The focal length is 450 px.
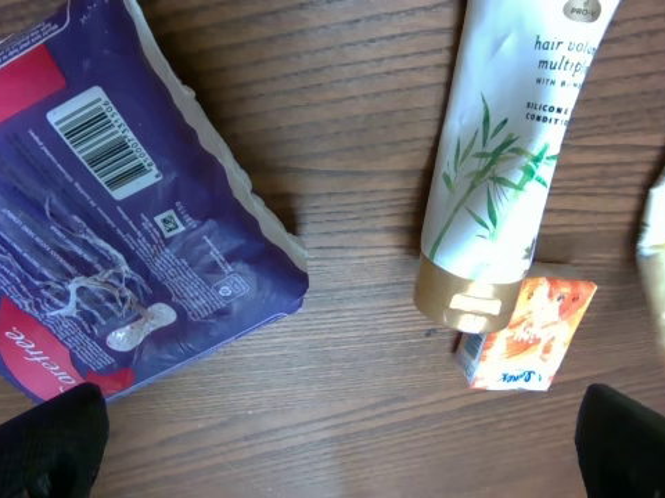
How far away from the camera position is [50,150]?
0.135m

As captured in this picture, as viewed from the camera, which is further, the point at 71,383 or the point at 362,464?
the point at 362,464

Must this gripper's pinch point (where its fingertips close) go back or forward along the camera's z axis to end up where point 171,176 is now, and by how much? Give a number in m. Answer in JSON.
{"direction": "forward", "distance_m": 0.049}

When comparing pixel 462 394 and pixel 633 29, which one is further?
pixel 462 394

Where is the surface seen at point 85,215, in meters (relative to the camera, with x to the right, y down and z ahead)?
(-0.081, -0.011, 0.147)

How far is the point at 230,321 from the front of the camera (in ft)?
0.582

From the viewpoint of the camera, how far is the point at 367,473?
33.0cm

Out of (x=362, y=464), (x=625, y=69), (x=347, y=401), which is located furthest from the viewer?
(x=362, y=464)

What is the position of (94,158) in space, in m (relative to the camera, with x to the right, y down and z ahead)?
(-0.073, -0.028, 0.138)

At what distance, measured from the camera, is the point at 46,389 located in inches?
7.14

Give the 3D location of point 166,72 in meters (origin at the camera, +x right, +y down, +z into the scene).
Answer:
(-0.053, -0.057, 0.144)

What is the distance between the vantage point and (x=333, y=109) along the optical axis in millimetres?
196

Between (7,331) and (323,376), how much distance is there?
16.6 centimetres

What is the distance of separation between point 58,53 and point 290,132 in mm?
94

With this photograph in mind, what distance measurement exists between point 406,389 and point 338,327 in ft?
0.235

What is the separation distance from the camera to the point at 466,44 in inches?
7.05

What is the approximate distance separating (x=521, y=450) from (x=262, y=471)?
0.194 m

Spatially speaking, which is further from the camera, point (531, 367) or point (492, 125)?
point (531, 367)

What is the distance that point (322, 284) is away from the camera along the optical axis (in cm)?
24.2

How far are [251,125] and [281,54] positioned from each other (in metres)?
0.032

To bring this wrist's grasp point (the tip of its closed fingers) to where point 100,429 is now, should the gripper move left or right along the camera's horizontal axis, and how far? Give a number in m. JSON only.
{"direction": "left", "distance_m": 0.045}

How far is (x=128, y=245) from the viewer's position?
154mm

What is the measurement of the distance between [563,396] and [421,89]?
0.242 m

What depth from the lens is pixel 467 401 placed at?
30.3 cm

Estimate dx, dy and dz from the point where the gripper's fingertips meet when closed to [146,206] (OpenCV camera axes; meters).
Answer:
(-0.060, -0.048, 0.052)

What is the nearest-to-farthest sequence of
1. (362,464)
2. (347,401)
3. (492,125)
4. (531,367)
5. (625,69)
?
(492,125) → (625,69) → (531,367) → (347,401) → (362,464)

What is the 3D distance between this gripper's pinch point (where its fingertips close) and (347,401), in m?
0.205
